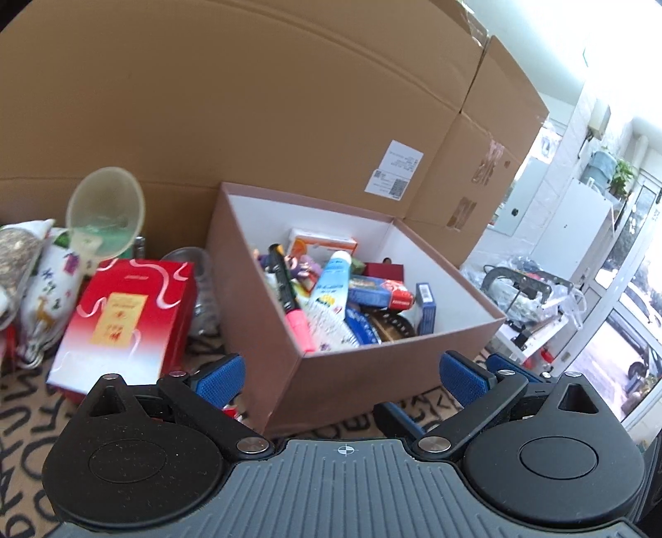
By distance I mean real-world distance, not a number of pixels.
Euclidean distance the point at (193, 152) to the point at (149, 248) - 0.134 m
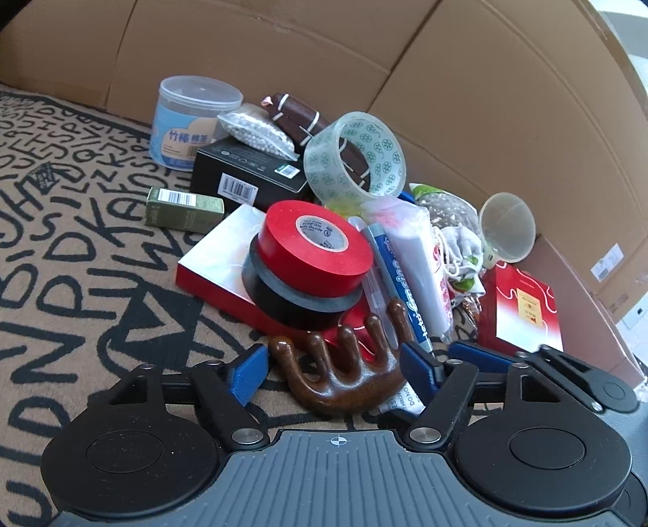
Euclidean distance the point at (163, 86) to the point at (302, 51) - 0.156 m
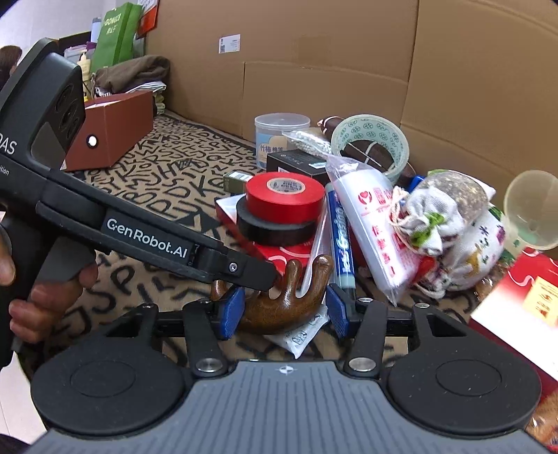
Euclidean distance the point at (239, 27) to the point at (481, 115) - 0.495 m
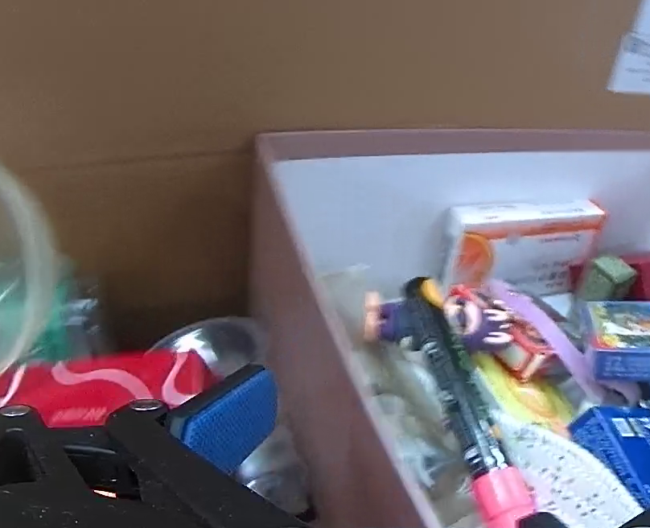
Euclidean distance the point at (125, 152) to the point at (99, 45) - 0.054 m
